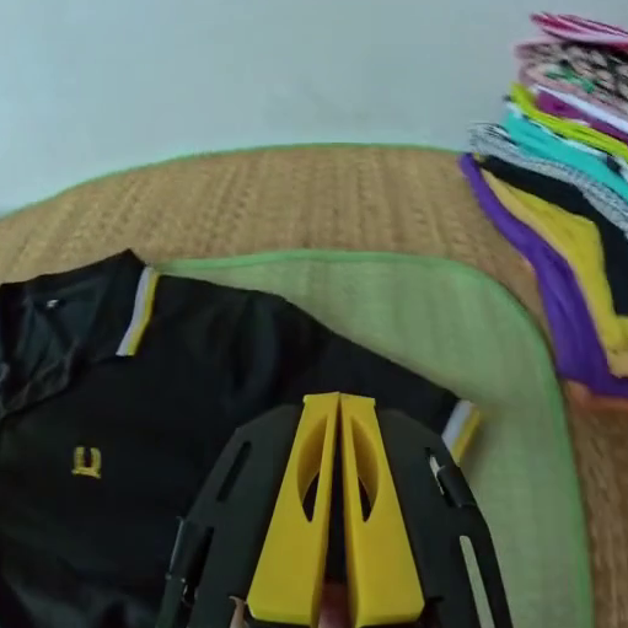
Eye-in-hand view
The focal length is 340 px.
- the spot at (462, 314) vs the spot at (153, 490) depth delta (cm): 10
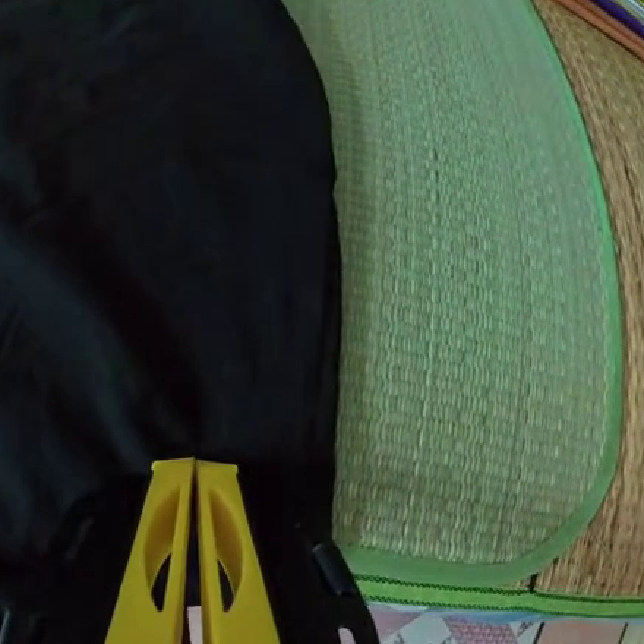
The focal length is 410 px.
- the spot at (354, 245) vs the spot at (363, 485) depth delta (cm): 4
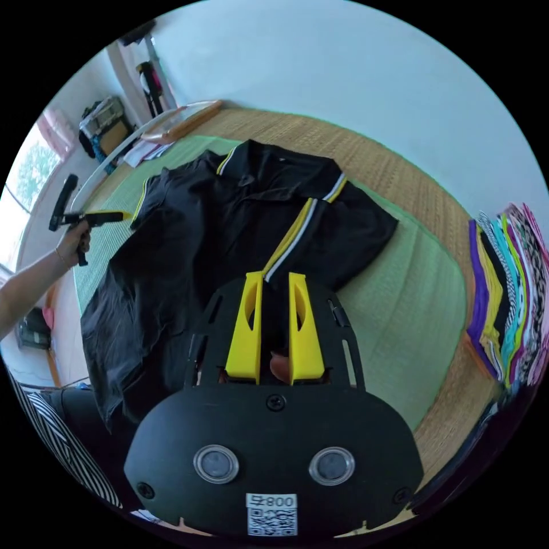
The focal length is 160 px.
- the spot at (311, 179) vs the spot at (375, 245) depth delta (cm): 6
